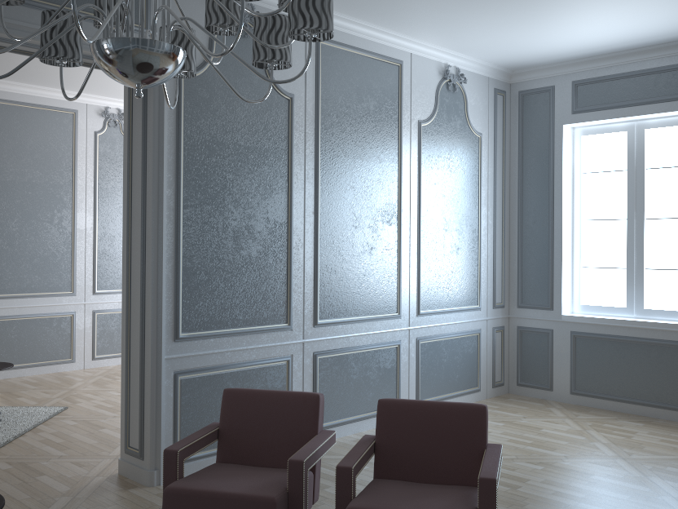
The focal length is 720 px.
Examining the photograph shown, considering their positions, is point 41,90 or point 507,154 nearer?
point 507,154

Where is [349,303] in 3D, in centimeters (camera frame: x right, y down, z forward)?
(7, 32, 480)

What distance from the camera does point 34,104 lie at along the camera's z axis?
696 cm

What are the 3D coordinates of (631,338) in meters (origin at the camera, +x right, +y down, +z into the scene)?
(2.21, 0.64, 5.40)

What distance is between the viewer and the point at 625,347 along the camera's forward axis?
5.45 meters

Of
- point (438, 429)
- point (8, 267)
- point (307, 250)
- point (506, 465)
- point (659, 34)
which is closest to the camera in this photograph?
point (438, 429)

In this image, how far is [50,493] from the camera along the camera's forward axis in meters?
3.70

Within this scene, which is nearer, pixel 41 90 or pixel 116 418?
pixel 116 418

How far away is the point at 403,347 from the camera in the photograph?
5199 millimetres

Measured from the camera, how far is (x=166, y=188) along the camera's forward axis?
3824 mm

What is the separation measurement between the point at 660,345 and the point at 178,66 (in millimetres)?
4562

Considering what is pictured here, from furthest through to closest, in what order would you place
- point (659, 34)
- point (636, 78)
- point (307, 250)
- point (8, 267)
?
point (8, 267) > point (636, 78) > point (659, 34) > point (307, 250)

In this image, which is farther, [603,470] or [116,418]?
[116,418]

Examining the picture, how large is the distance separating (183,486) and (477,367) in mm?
3576

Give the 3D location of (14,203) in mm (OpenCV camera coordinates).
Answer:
(-3032, -477, 6843)

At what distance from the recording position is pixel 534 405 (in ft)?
18.7

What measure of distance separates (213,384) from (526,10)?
296cm

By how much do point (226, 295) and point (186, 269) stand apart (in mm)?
301

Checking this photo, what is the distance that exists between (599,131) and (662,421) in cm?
228

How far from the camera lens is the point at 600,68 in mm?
5578

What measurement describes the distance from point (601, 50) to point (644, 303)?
6.40 ft

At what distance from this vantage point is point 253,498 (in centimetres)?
261

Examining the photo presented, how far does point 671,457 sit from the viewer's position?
4.31 meters
